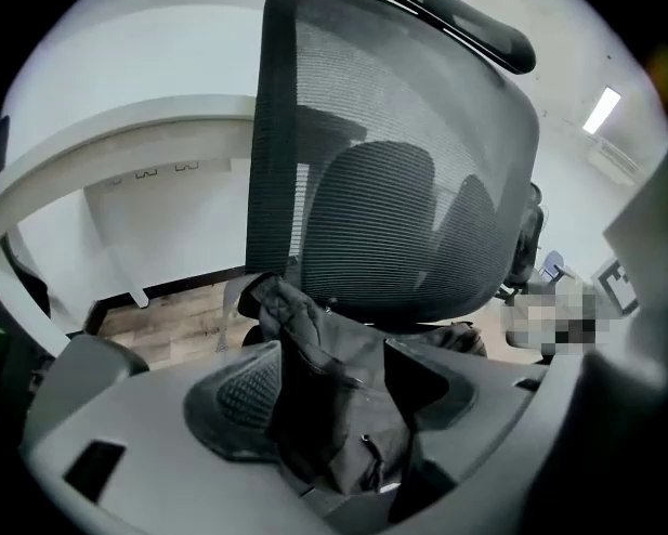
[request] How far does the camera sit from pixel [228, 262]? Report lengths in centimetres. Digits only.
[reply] 73.4
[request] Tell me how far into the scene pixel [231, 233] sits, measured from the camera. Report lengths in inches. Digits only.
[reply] 26.1
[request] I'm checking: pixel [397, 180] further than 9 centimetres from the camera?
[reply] Yes.
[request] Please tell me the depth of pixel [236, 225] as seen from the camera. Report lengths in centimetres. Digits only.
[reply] 66.3
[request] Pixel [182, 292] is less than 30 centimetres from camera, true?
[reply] No.
